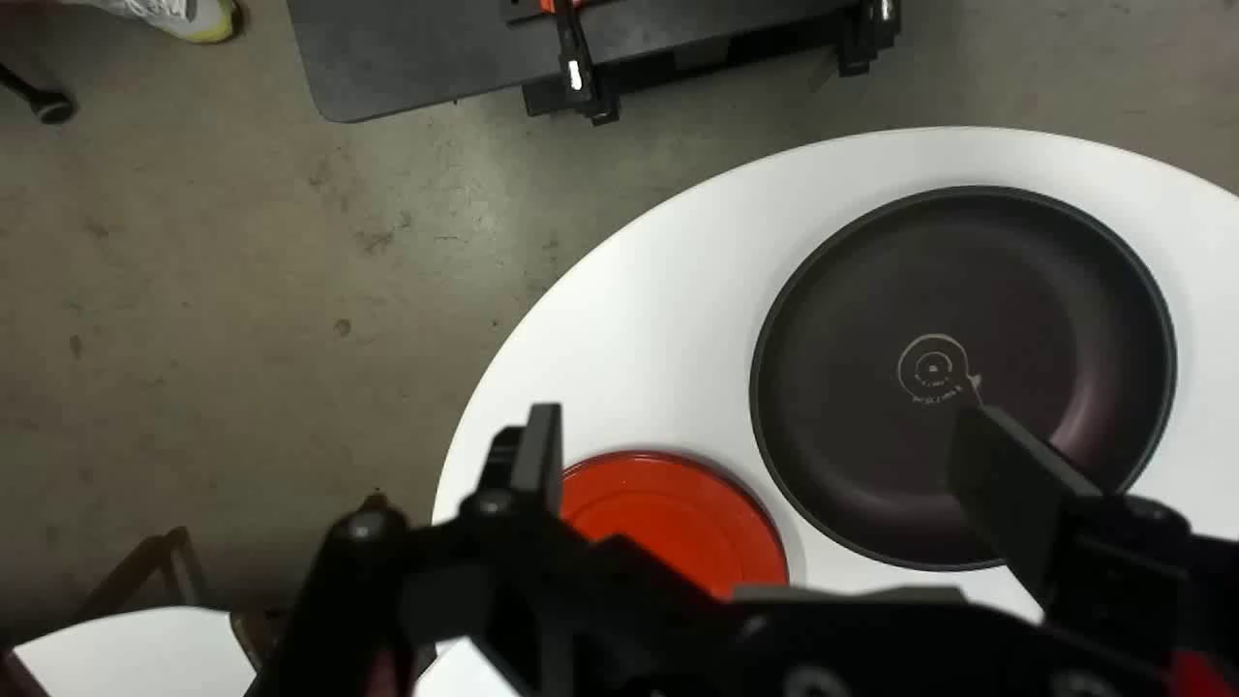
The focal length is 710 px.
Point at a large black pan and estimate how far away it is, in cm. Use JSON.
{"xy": [974, 298], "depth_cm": 58.4}
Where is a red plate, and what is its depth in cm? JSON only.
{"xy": [651, 497], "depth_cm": 65.2}
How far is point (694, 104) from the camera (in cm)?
130.1
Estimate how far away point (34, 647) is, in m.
1.264
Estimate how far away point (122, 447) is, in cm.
165.6
